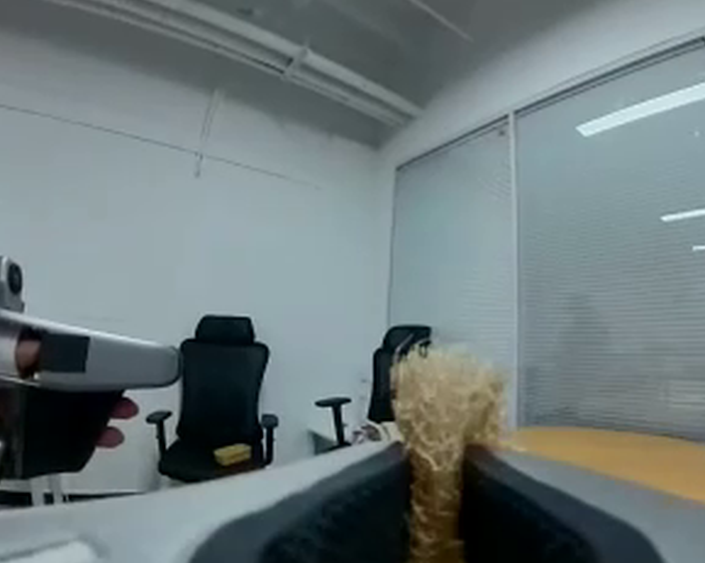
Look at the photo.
the surface at (147, 232) further than 540 centimetres from cam
Write 1 for yes and 0 for no.
0

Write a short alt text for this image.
Gripper holding a frayed, straw-coloured object in an office

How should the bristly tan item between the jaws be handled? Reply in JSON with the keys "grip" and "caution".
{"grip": "hold it gently but firmly below the frayed top", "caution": "avoid crushing or pulling out the loose fibres"}

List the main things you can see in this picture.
Office chairs, gripper jaws, frayed tan object, glass partition, orange surface, fingers

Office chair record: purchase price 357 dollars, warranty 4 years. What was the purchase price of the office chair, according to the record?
The office chair's purchase price was 357 dollars.

The surface at (101, 220) to the surface at (337, 64), how far?
174 centimetres.

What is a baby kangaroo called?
A joey

How far does the point located at (447, 400) sit from the surface at (176, 339)?
240 centimetres.

